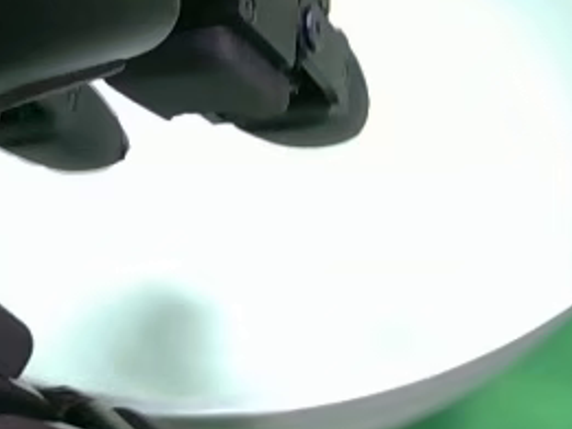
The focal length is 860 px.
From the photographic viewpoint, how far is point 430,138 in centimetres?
26.8

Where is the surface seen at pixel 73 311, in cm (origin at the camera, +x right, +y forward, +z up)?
(-6.4, 25.2, -2.9)

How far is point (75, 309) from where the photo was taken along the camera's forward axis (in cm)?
25.3

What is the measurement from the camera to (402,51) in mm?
287

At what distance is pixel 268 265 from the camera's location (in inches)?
10.00

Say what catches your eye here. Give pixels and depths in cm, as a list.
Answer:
- bowl (448, 180): 26.0 cm

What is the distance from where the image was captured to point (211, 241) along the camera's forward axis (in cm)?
25.9

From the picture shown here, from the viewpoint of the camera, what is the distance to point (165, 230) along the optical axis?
261 millimetres

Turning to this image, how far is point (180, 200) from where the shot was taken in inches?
10.50

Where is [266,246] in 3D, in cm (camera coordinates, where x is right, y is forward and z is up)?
(-0.6, 25.7, -1.0)

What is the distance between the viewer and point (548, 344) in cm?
24.8
